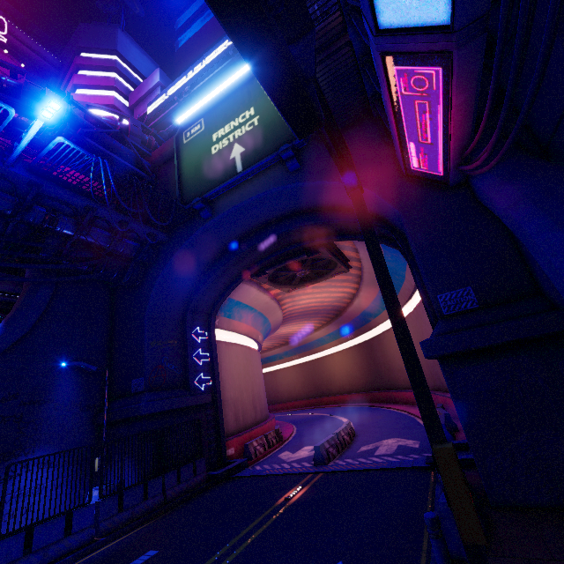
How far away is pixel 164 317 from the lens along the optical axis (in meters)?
16.0

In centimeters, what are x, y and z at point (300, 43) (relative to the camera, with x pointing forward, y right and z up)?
(250, 16, 211)

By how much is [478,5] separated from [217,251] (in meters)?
14.1

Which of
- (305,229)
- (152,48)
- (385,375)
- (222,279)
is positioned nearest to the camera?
(305,229)

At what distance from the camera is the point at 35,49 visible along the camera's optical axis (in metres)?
25.8

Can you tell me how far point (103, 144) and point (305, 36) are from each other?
16.8 metres

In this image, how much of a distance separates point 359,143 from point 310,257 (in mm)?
7738

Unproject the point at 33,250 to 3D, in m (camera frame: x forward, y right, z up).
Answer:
(11.73, -10.36, 1.30)

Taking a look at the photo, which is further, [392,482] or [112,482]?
[112,482]

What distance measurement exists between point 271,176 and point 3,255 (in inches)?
451

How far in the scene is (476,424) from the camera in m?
7.04

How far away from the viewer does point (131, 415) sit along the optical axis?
12.7 meters

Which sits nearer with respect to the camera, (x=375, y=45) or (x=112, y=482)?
(x=375, y=45)

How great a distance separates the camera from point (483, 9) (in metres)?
4.46

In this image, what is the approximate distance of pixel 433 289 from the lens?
8602 millimetres

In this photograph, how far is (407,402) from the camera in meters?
27.8

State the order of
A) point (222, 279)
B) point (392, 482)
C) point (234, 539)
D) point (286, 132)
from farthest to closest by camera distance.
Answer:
1. point (222, 279)
2. point (286, 132)
3. point (392, 482)
4. point (234, 539)

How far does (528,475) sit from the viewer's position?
639 cm

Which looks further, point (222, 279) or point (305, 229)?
point (222, 279)

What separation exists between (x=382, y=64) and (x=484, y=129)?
2.49 m

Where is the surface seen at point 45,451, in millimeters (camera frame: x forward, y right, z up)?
(12062, -10121, -7256)

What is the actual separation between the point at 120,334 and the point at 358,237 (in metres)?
14.1

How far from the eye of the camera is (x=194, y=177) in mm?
14641
